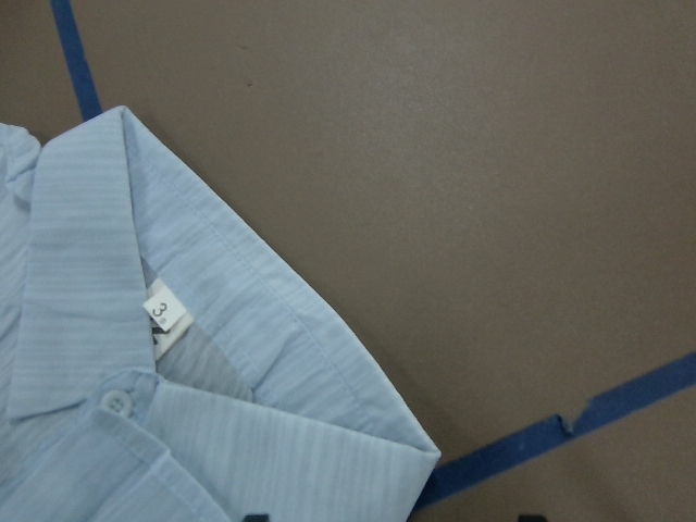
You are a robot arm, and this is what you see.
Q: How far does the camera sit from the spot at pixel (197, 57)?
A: Roughly 240 mm.
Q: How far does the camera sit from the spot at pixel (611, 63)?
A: Roughly 216 mm.
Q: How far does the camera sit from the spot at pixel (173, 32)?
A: Roughly 246 mm.
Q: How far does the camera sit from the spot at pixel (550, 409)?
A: Roughly 175 mm.
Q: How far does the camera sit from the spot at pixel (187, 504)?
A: Roughly 176 mm.
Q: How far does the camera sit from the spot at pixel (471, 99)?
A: Roughly 218 mm.
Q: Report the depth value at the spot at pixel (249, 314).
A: Depth: 197 mm.
